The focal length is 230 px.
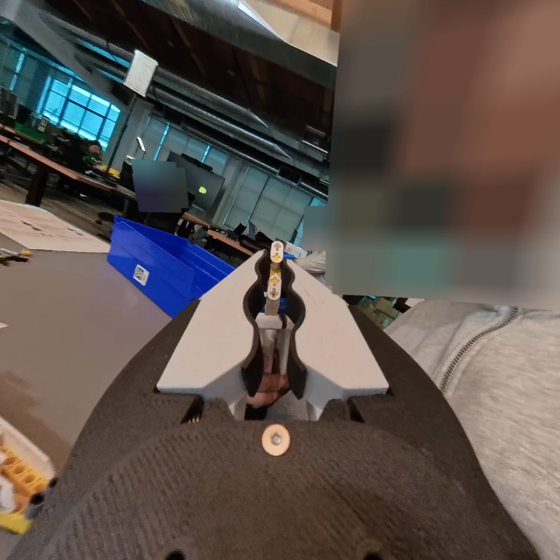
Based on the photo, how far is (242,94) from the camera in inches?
173.83

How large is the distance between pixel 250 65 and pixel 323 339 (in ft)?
15.720

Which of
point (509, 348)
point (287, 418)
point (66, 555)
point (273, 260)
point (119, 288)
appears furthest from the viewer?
point (119, 288)

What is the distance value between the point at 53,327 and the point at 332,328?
0.345m

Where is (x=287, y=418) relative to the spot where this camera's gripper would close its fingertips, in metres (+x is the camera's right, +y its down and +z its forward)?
(0.010, 0.196, 0.154)

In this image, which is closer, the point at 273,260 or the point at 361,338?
the point at 361,338

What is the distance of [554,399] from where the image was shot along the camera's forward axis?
119mm

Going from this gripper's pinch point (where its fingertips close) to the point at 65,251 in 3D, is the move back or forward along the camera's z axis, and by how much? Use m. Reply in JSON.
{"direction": "forward", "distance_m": 0.323}

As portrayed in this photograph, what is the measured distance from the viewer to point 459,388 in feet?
0.538

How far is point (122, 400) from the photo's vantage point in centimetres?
6.1

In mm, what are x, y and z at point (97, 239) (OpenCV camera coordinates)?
(-488, -110, 630)

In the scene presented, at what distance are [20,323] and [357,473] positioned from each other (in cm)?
36.8

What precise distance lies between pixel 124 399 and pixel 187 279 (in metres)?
0.366

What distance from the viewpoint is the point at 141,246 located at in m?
0.470

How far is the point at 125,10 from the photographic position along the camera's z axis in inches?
142.81

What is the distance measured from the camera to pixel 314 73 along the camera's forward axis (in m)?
2.353

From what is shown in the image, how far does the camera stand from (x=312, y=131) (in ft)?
13.785

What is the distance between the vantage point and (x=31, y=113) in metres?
4.472

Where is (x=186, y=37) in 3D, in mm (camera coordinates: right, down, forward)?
(-1424, -3691, 3580)

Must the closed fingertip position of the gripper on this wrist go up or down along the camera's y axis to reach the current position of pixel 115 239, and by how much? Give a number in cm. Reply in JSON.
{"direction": "up", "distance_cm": 7.5}

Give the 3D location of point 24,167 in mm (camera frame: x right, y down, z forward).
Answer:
(-4430, -1941, 4066)

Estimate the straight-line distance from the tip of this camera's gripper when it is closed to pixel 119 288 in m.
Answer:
0.417

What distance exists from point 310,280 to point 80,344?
30.2 cm

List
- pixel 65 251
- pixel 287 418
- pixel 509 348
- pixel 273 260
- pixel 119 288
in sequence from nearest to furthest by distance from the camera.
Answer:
pixel 273 260
pixel 509 348
pixel 287 418
pixel 119 288
pixel 65 251

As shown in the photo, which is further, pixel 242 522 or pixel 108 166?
pixel 108 166

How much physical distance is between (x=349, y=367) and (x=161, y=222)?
8.606 feet

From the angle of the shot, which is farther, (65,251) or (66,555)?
(65,251)
